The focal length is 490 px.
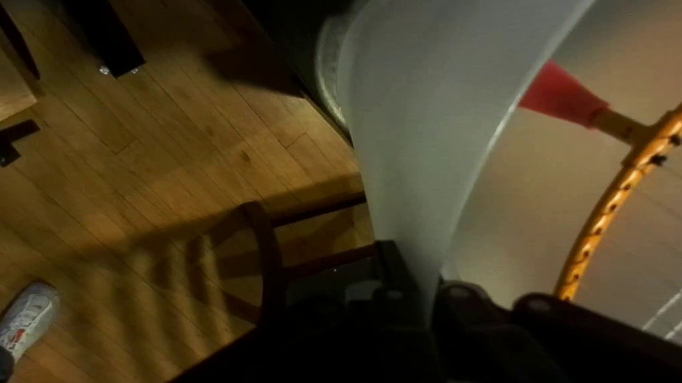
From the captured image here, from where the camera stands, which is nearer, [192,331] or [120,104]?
[120,104]

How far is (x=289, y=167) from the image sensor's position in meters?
1.240

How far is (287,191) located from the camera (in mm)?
1260

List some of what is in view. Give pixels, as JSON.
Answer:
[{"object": "red handle", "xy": [561, 95]}]

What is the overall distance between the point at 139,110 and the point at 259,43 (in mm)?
315

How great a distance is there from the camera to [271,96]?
3.845ft

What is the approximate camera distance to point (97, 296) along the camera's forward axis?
4.072 ft

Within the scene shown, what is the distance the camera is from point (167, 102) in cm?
112.2

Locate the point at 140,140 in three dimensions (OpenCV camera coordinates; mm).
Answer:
(-472, -119, 1136)

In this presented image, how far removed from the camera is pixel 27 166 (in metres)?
1.095

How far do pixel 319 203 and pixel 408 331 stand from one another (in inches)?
46.61

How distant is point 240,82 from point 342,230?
18.13 inches

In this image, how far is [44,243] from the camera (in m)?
1.164

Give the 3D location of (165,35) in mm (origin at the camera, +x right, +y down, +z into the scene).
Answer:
(-384, -342, 1072)

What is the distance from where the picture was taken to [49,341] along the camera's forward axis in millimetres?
1254

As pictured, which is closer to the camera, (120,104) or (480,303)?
(480,303)

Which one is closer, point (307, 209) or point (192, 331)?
point (307, 209)

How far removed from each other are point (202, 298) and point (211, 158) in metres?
0.400
